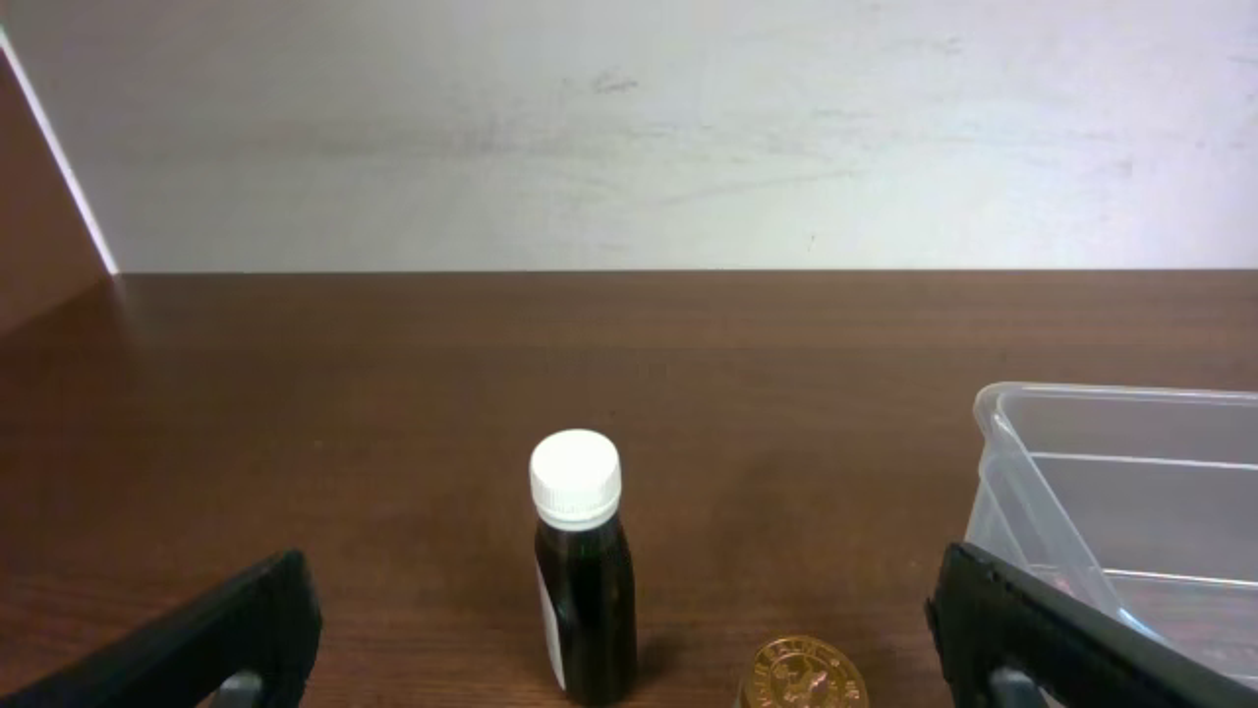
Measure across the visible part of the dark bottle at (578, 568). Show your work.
Actual size: about 3.1 cm
Opposite edges: (540, 573), (629, 562)
Size in the image = sqrt((629 - 540)^2 + (573 - 562)^2) = 90 px
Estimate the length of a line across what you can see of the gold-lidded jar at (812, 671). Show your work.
Actual size: about 3.6 cm
Opposite edges: (745, 671), (856, 671)
Size in the image = 856 - 745 = 111 px
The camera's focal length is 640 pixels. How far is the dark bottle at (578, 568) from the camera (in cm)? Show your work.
Distance = focal length * actual size / size in the image = 640 * 3.1 / 90 = 22.0 cm
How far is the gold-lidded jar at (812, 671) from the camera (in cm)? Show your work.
Distance = focal length * actual size / size in the image = 640 * 3.6 / 111 = 20.8 cm
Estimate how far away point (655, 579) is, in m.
0.30
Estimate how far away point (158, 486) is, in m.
0.37
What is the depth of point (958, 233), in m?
0.60
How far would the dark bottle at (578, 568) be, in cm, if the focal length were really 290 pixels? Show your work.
Distance = focal length * actual size / size in the image = 290 * 3.1 / 90 = 10.0 cm
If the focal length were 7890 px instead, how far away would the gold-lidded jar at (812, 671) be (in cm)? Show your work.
Distance = focal length * actual size / size in the image = 7890 * 3.6 / 111 = 255.9 cm
